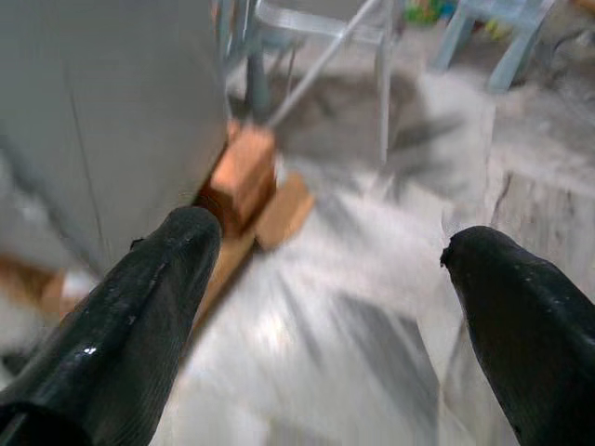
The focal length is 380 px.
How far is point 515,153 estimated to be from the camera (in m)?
1.216

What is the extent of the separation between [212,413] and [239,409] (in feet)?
0.174

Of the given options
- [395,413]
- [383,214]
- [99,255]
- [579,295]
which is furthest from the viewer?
[383,214]

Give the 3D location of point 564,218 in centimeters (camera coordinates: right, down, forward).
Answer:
(78.0, -0.5, 107.9)

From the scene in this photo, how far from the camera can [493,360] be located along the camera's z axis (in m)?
0.080

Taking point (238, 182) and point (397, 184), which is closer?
point (238, 182)

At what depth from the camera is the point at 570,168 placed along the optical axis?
119.6 cm

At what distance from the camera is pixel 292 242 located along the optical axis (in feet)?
3.130

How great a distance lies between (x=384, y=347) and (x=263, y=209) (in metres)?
0.434

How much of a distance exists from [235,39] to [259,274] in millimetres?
591

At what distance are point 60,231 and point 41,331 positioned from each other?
467mm

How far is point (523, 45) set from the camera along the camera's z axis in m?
1.260

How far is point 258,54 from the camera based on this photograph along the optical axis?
41.68 inches

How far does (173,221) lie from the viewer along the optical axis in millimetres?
87

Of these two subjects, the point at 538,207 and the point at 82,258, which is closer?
the point at 82,258

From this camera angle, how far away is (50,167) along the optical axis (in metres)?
0.414

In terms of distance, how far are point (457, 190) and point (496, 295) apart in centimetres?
111.8

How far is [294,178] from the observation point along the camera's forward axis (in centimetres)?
98.5

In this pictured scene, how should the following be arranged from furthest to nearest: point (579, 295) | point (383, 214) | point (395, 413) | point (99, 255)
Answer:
1. point (383, 214)
2. point (395, 413)
3. point (99, 255)
4. point (579, 295)

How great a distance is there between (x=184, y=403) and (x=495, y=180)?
1.051 m

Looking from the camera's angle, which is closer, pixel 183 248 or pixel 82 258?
pixel 183 248

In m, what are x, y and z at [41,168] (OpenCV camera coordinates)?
(-0.283, -0.057, 0.403)

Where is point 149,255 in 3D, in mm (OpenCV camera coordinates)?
(-29, 7, 72)
